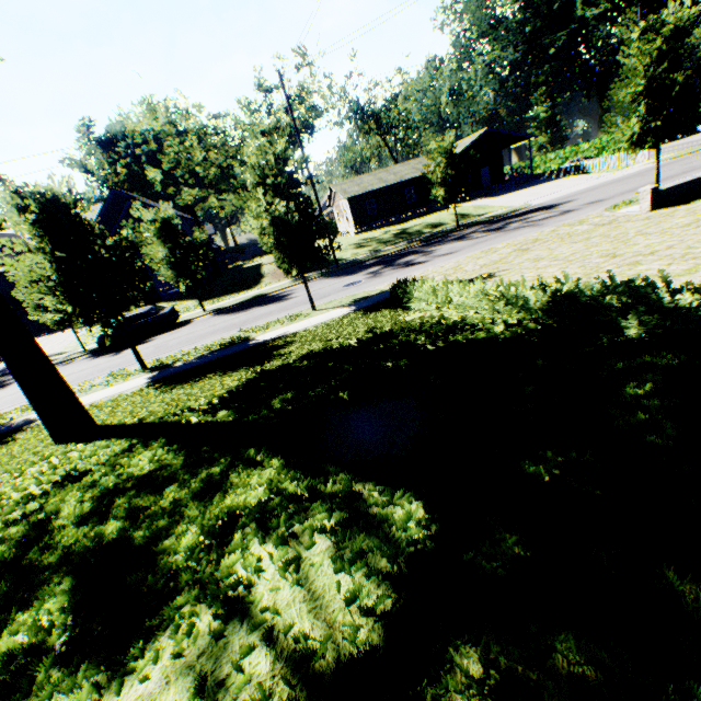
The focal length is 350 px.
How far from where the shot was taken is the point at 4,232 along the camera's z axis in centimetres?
3822

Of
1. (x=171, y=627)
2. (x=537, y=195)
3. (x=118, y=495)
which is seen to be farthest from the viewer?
(x=537, y=195)

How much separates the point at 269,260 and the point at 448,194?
26791 millimetres

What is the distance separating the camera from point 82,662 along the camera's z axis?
2.13 metres

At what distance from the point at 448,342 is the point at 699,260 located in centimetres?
508

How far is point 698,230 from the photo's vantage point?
334 inches

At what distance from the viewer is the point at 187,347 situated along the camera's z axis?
15656 millimetres

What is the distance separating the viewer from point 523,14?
6625 centimetres

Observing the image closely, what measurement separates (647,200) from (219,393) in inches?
661

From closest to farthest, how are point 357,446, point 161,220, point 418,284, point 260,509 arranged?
point 260,509
point 357,446
point 418,284
point 161,220

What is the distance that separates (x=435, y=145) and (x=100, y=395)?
964 inches

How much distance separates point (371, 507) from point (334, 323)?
930 cm

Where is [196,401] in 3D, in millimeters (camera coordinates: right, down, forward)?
(-3317, 1098, 7555)

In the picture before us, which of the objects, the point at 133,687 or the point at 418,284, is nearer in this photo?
the point at 133,687

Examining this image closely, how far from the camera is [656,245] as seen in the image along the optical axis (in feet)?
27.3

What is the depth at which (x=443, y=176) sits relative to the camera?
23922 mm

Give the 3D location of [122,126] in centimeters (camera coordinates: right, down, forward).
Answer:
(-4170, -4090, 6400)

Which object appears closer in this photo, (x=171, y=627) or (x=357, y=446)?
(x=171, y=627)

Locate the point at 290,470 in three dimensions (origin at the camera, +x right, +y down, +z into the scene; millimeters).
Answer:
(-572, 1150, 3359)

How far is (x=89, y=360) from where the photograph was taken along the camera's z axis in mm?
19922

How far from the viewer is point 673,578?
157 centimetres

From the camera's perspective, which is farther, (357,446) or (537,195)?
(537,195)

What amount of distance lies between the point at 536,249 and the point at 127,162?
81.9 m
